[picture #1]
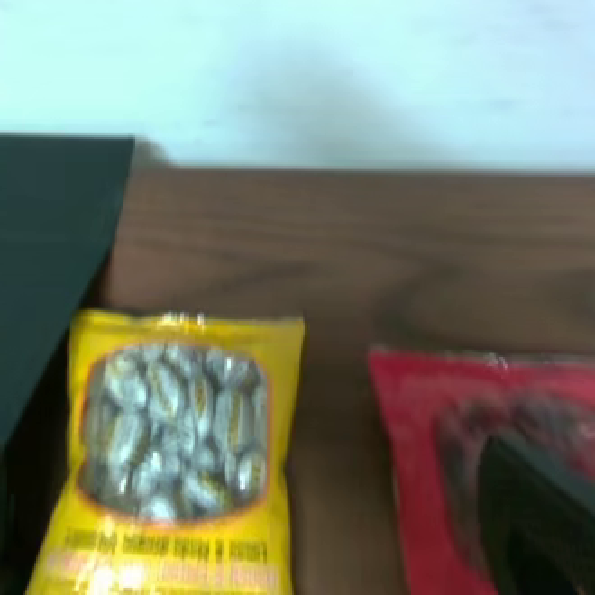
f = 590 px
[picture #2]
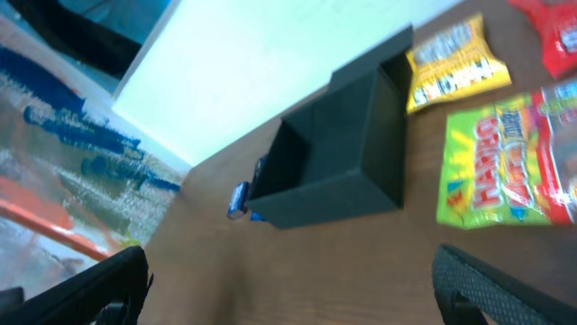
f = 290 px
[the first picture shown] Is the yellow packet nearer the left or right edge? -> left
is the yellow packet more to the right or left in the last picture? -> right
